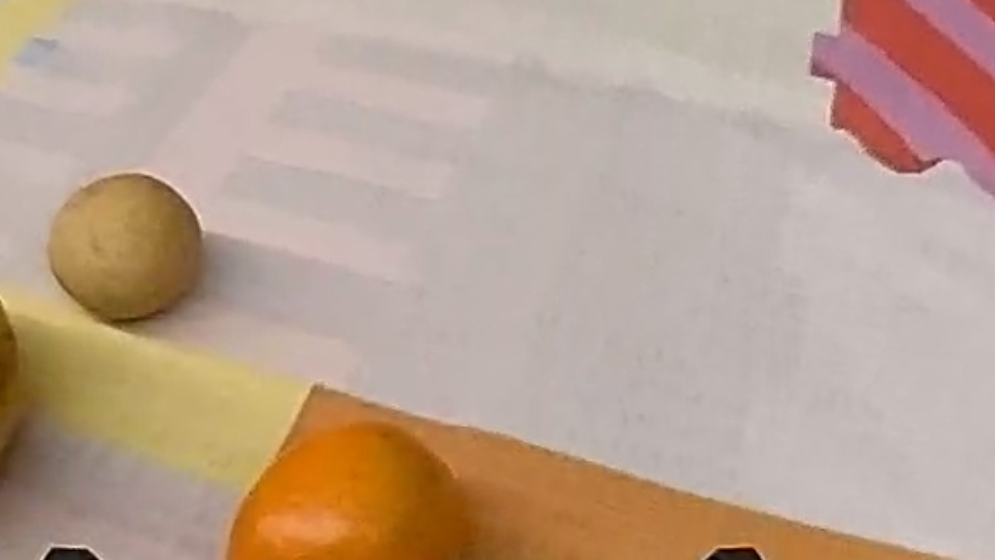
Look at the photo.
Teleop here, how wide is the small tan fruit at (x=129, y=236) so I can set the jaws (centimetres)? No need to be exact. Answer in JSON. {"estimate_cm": 3}
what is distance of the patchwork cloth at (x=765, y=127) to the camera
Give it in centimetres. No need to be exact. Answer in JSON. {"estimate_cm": 23}
